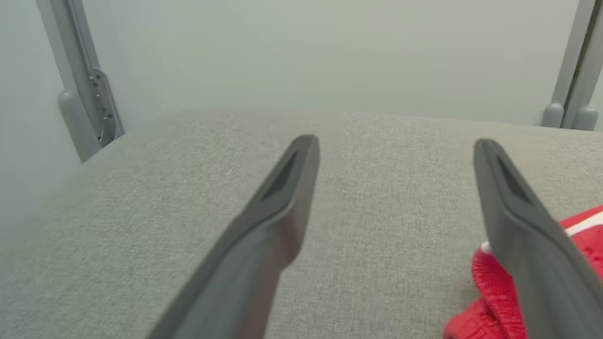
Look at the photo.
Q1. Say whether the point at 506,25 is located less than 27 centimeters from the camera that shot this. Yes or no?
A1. No.

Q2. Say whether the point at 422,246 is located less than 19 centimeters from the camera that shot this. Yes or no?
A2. No.

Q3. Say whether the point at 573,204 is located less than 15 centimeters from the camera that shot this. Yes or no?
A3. No.

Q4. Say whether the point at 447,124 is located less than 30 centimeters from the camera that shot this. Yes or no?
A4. No.

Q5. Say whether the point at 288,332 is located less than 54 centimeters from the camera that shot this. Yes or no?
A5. Yes.

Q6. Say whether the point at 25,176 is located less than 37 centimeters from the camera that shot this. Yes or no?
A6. No.

